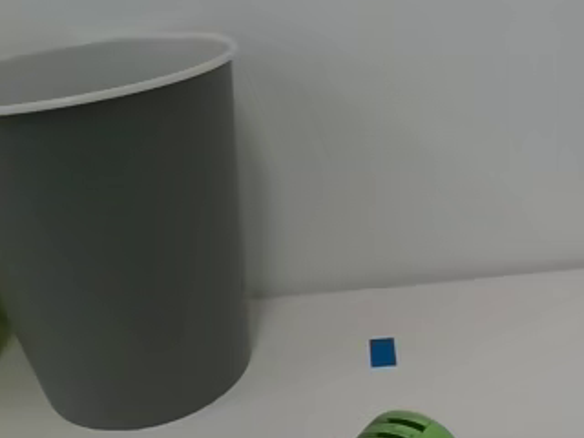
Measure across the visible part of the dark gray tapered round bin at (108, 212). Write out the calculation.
Physical span ≈ 27.3 cm
Edges: (62, 50), (86, 425)
Apparent span = sqrt((86 - 62)^2 + (425 - 50)^2) = 376 px
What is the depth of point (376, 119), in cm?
56.9
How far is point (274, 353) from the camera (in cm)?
55.7
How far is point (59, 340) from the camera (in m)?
0.451
